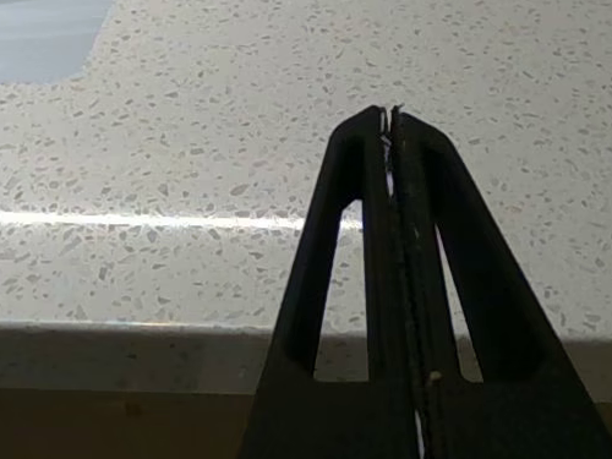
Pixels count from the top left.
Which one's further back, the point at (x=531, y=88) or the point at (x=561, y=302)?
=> point at (x=531, y=88)
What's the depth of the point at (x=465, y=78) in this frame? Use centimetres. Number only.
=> 33.5
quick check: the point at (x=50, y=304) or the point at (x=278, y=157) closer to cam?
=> point at (x=50, y=304)
